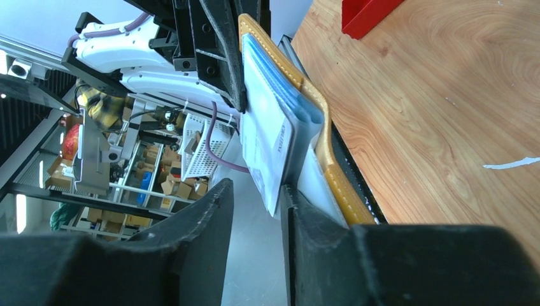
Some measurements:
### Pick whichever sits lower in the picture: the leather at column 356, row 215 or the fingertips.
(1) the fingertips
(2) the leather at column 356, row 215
2

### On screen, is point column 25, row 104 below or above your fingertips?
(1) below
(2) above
2

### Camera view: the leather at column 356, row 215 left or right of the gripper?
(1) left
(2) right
2

